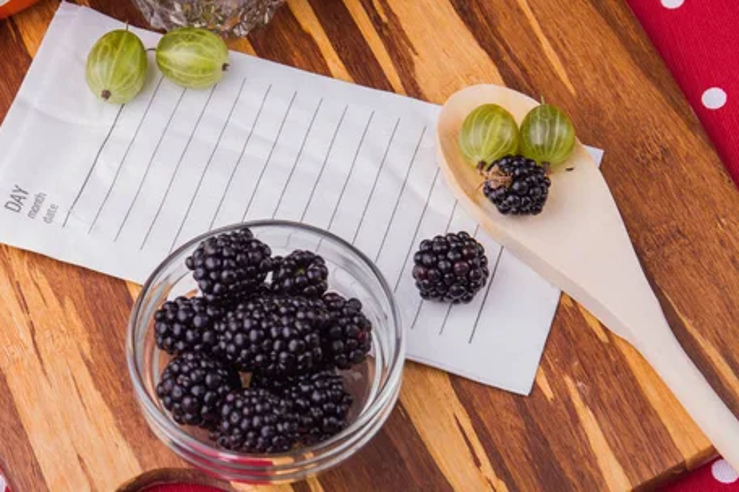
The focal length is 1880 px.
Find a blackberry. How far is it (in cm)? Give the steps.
Pixel: (273, 335)
Edge pixels: (217, 342), (320, 332)
Apparent size = √((320 - 217)² + (342 - 332)²) = 103 px
True size ≈ 3.2 cm
Distance from the camera = focal length × true size / apparent size = 1880 × 3.2 / 103 = 58.4 cm
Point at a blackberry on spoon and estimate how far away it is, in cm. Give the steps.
Pixel: (517, 185)
Edge pixels: (483, 173), (546, 196)
Apparent size = √((546 - 483)² + (196 - 173)²) = 67 px
True size ≈ 2.3 cm
Distance from the camera = focal length × true size / apparent size = 1880 × 2.3 / 67 = 64.5 cm
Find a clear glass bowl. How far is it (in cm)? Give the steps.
Pixel: (360, 379)
Edge pixels: (133, 385), (402, 334)
Apparent size = √((402 - 133)² + (385 - 334)²) = 274 px
True size ≈ 9.0 cm
Distance from the camera = focal length × true size / apparent size = 1880 × 9.0 / 274 = 61.8 cm
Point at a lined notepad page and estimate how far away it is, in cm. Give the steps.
Pixel: (239, 178)
Edge pixels: (10, 115), (555, 290)
Apparent size = √((555 - 10)² + (290 - 115)²) = 572 px
True size ≈ 20.4 cm
Distance from the camera = focal length × true size / apparent size = 1880 × 20.4 / 572 = 67.0 cm
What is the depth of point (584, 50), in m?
0.692
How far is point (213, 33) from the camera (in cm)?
68.6
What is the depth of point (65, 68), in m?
0.695
